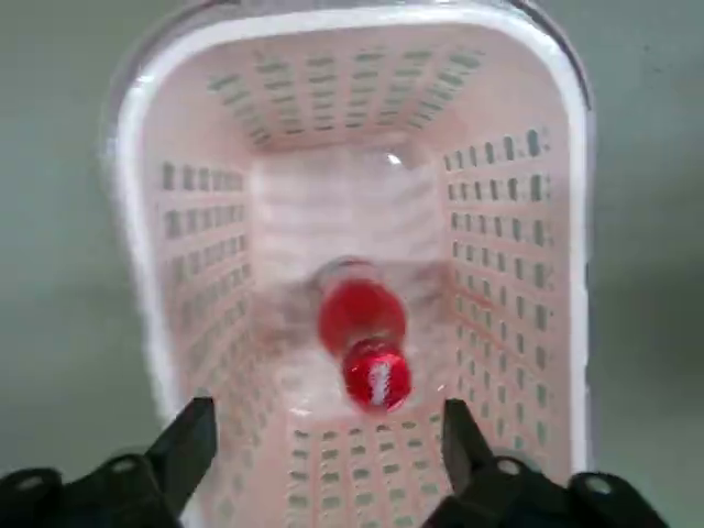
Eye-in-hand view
Tell me the distance from the camera to the basket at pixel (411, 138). No need to be exact.
13 inches.
how far is the basket off the gripper centerline, left or right? No need to be exact.
2 inches to the right.
